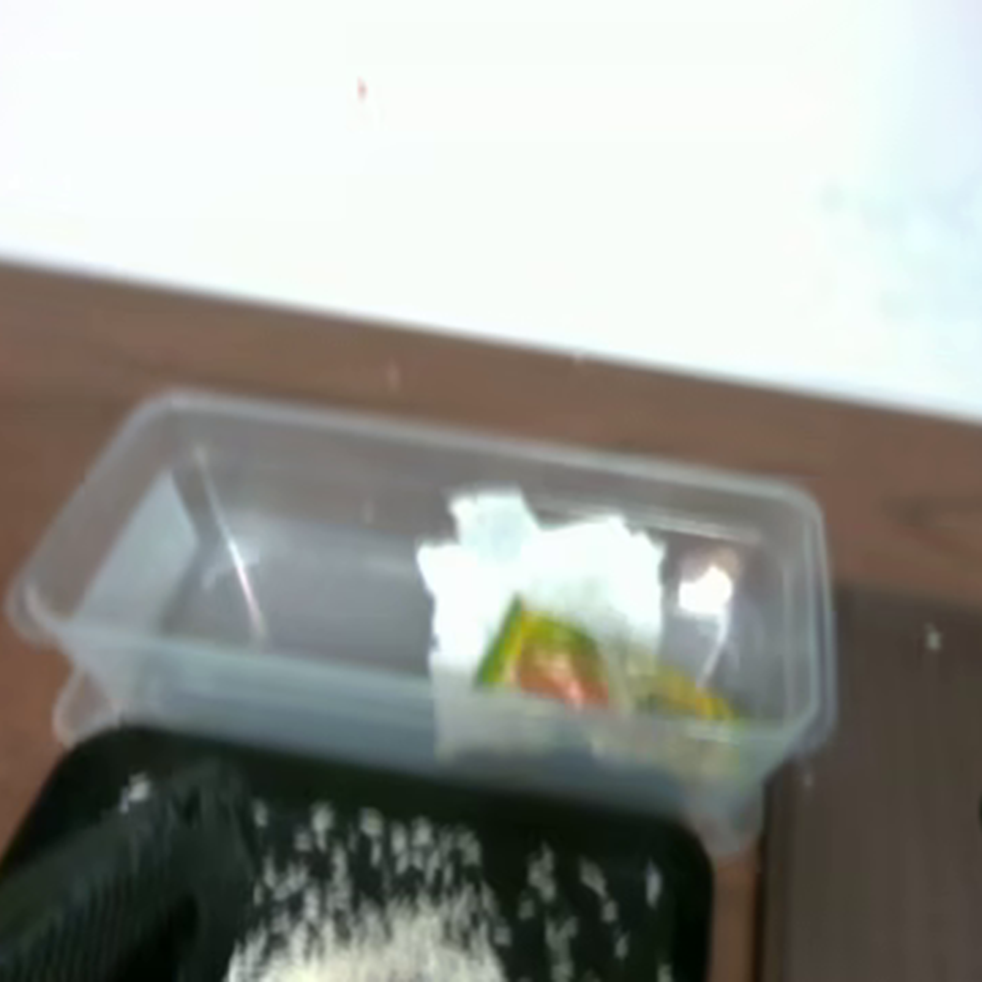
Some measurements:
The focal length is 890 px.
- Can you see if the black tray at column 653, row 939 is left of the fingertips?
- no
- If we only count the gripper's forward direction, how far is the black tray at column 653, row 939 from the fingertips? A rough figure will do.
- Something like 18 cm.
